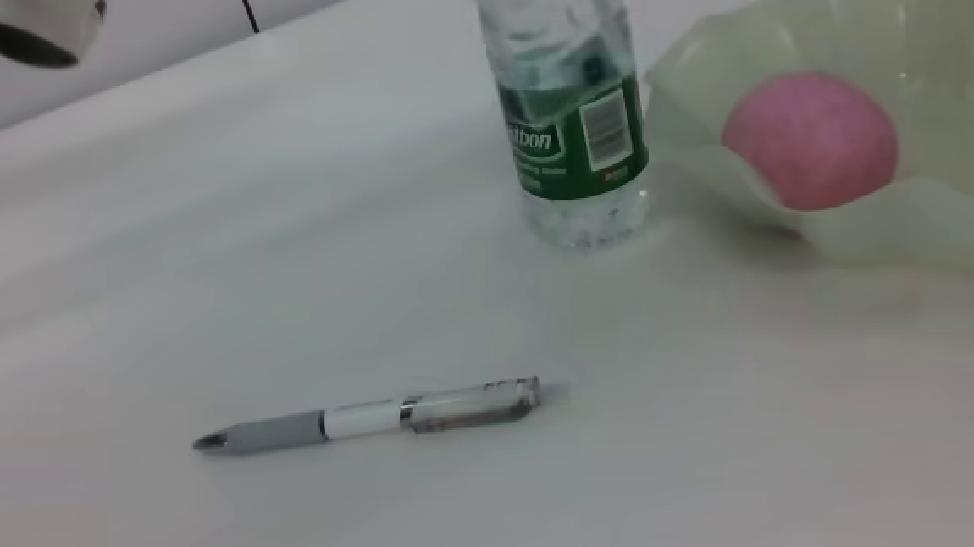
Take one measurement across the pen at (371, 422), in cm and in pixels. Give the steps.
Physical size ≈ 13.9 cm
Opposite edges: (196, 450), (539, 396)
Size in the image = √((539 − 196)² + (450 − 396)²) = 347 px
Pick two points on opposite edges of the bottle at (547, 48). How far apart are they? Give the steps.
Physical size ≈ 5.8 cm
Opposite edges: (488, 58), (629, 36)
Size in the image = √((629 − 488)² + (58 − 36)²) = 143 px
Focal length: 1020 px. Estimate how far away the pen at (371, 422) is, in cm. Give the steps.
Distance from the camera = focal length × physical size / size in the image = 1020 × 13.9 / 347 = 40.9 cm
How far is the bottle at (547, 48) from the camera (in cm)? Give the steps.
Distance from the camera = focal length × physical size / size in the image = 1020 × 5.8 / 143 = 41.4 cm
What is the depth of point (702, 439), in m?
0.351
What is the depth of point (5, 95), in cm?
78.0
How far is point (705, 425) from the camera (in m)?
0.356
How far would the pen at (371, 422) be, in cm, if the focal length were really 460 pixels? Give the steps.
Distance from the camera = focal length × physical size / size in the image = 460 × 13.9 / 347 = 18.4 cm
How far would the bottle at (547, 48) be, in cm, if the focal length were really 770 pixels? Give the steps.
Distance from the camera = focal length × physical size / size in the image = 770 × 5.8 / 143 = 31.2 cm
